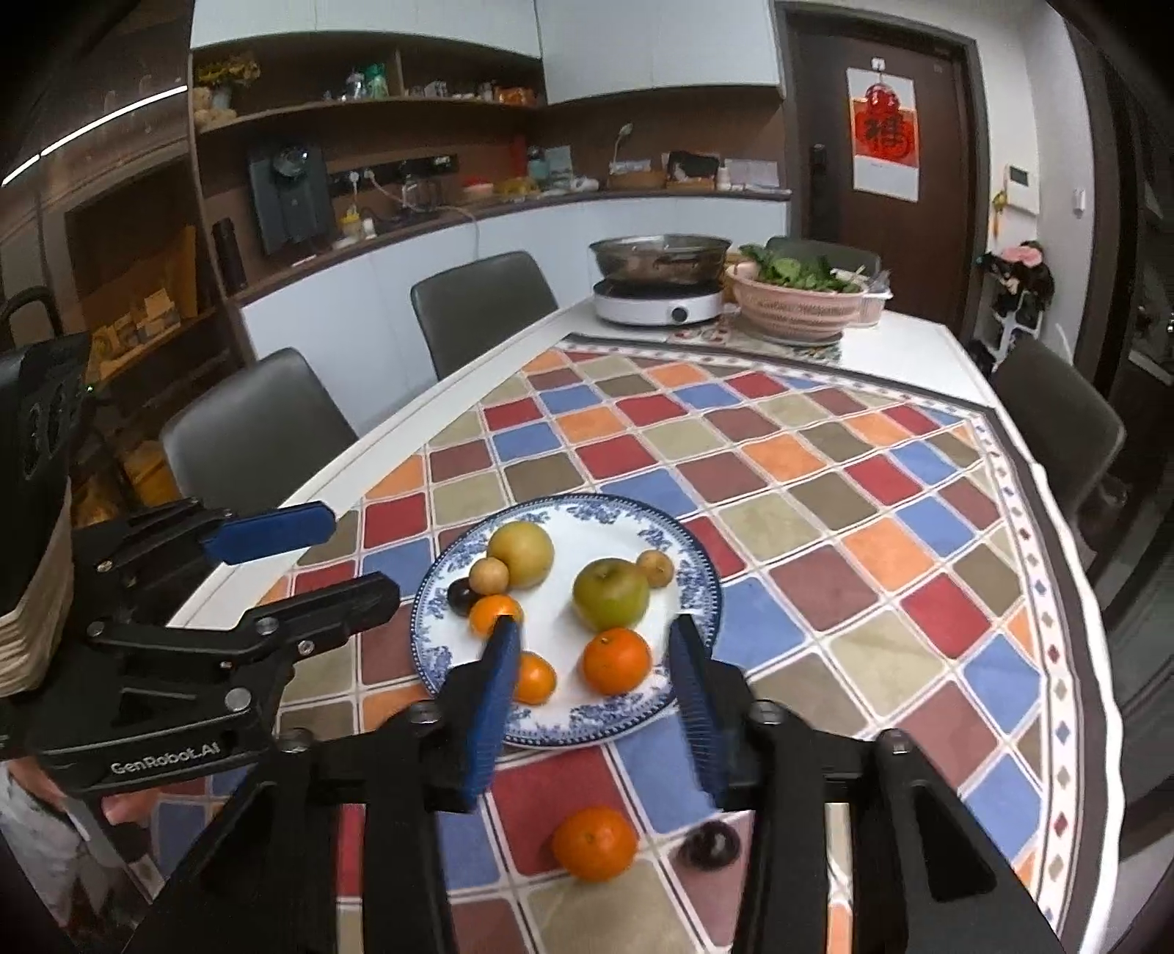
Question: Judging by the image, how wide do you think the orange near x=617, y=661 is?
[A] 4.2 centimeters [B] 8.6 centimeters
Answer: A

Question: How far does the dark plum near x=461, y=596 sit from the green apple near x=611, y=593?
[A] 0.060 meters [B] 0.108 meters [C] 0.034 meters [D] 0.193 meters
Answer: B

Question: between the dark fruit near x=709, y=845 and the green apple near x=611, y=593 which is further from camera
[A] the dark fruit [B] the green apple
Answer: B

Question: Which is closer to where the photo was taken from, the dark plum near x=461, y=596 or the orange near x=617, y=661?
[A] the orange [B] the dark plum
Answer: A

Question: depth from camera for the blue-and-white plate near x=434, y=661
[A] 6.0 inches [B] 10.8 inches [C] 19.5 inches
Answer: B

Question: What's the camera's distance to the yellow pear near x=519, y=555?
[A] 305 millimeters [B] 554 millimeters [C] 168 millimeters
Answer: A

